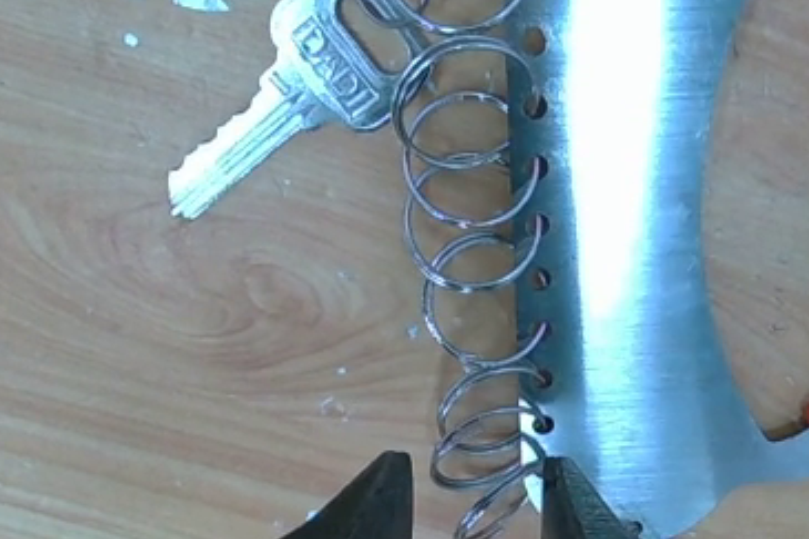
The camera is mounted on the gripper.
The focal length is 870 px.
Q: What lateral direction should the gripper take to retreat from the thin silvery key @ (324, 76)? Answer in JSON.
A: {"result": "right"}
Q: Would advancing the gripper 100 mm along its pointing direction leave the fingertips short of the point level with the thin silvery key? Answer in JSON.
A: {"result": false}
